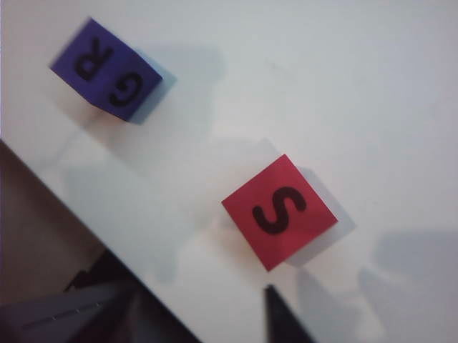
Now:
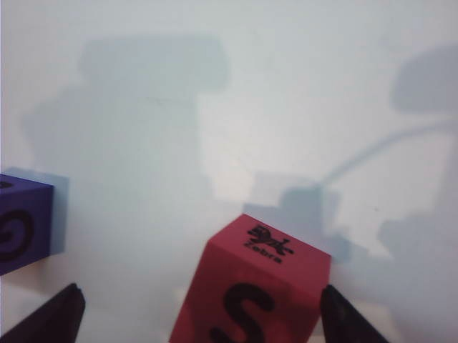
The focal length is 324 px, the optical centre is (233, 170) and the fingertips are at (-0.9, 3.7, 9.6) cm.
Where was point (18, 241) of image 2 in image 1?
[126, 96]
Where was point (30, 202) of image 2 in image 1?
[146, 76]
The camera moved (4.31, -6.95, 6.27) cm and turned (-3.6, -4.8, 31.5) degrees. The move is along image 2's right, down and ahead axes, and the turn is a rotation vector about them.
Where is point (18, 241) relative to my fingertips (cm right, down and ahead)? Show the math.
Match in image 1: (126, 96)
Lens distortion: small
Corrected for the turn = (126, 96) rotated by (3.6, 4.8, -31.5) degrees = (126, 137)
Shift in x = 126 − 18 = 108 px
Pixels from centre = 126 − 233 = -107 px
Depth = (focal length × move right − pixels from centre × move ahead) / shift = (324 × 4.31 − (-107) × 6.27) / 108 = (1396.44 − (-670.89)) / 108 = 2067.33 / 108 = 19.1 cm
Right of the camera = (x − centre x) × depth / focal length = (18 − 233) × 19.1 / 324 = -12.7 cm
Down from the camera = (y − centre y) × depth / focal length = (241 − 170) × 19.1 / 324 = 4.2 cm
From the fingertips = (right, down, depth) − fingertips = (-12.7, 4.2, 19.1) − (-0.9, 3.7, 9.6) = (-11.8, 0.5, 9.5) cm
Would closing now pinch that exact spot? no
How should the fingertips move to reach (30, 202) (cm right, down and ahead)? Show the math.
Match in image 1: (146, 76)
Lens distortion: small
Corrected for the turn = (146, 76) rotated by (3.6, 4.8, -31.5) degrees = (131, 109)
Shift in x = 131 − 30 = 101 px
Pixels from centre = 131 − 233 = -102 px
Depth = (focal length × move right − pixels from centre × move ahead) / shift = (324 × 4.31 − (-102) × 6.27) / 101 = (1396.44 − (-639.54)) / 101 = 2035.98 / 101 = 20.2 cm
Right of the camera ≈ -12.5 cm
Down from the camera ≈ 2.0 cm
From the fingertips = (right, down, depth) − fingertips = (-12.5, 2.0, 20.2) − (-0.9, 3.7, 9.6) = (-11.6, -1.7, 10.6) cm
Would closing now pinch that exact spot? no
